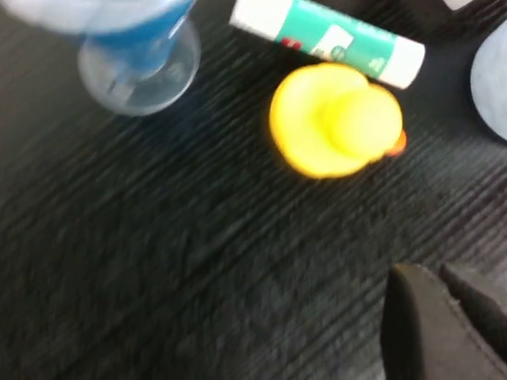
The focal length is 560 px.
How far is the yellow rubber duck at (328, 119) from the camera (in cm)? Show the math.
Actual size ≈ 5.0 cm
Endpoints: (275, 142), (390, 94)
Size in the image = √((390 - 275)² + (142 - 94)²) = 125 px
Distance from the camera = focal length · actual size / size in the image = 560 · 5.0 / 125 = 22.4 cm
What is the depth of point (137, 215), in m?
0.247
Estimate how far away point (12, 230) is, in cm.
24.4
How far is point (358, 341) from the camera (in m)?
0.242
